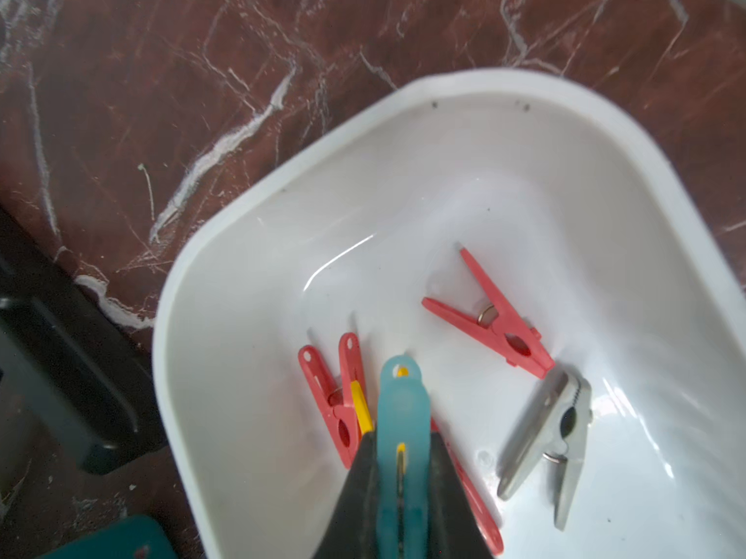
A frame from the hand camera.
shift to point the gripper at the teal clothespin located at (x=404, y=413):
Right 1 millimeter; up 21 millimeters
